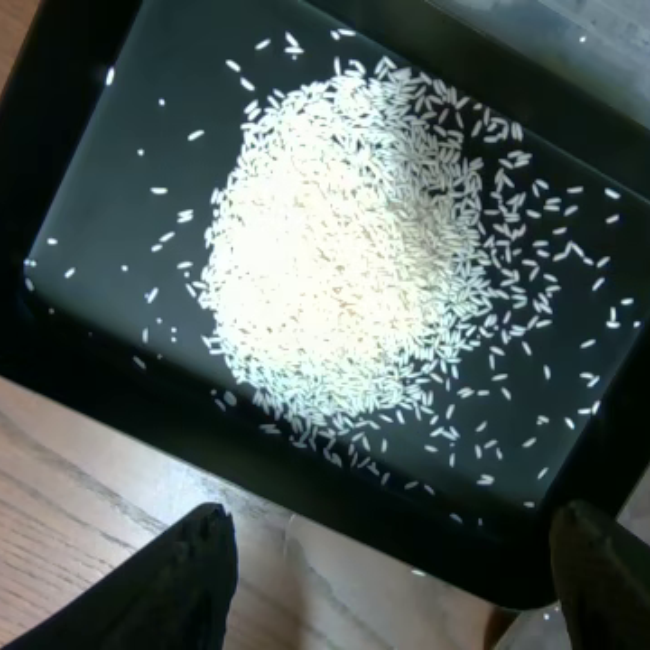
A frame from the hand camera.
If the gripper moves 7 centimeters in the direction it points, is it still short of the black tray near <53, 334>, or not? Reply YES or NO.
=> YES
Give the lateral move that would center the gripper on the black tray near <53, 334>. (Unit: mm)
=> Close to 143 millimeters left.
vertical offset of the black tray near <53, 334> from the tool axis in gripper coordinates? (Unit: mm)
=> The gripper should go 40 millimeters down.
